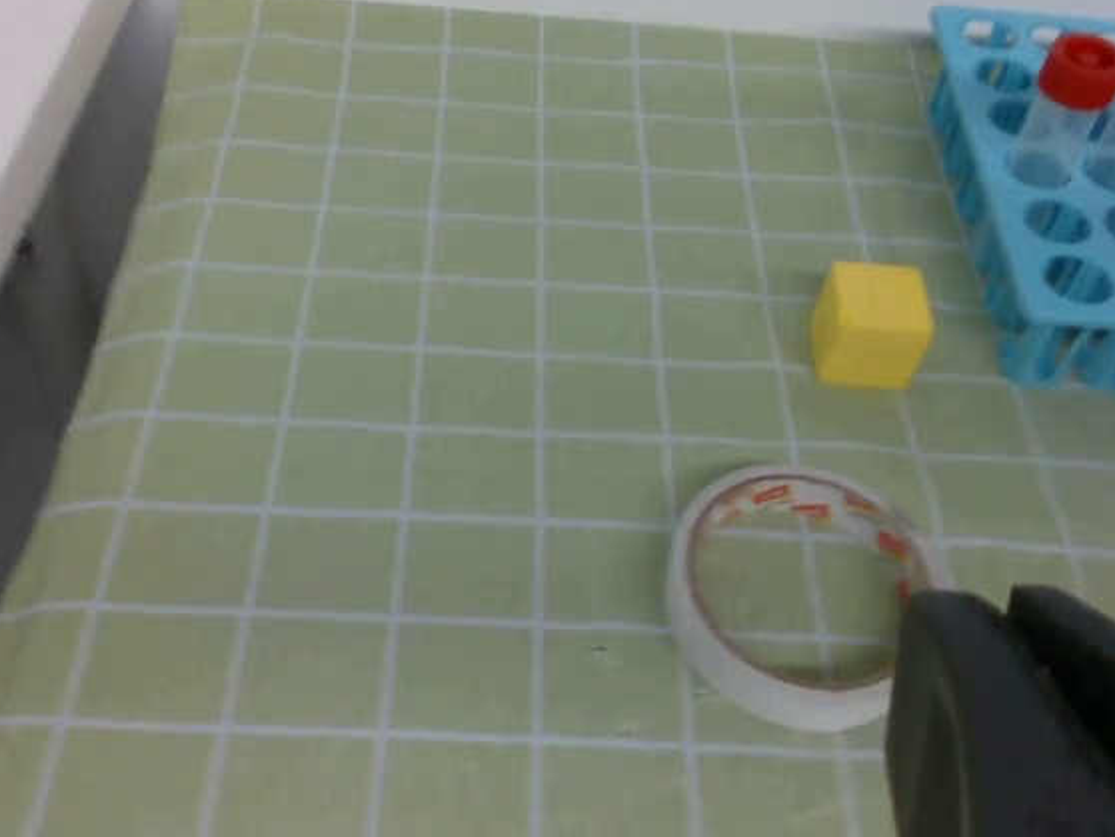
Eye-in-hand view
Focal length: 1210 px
Prompt: If a cloth is pulled across the picture starting from the right edge, which gets covered first: the tape roll or the test tube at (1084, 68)?
Response: The test tube

Prompt: If a robot misplaced the test tube onto the tape roll's location, which direction in the image fixes it, left or right?
Response: Right

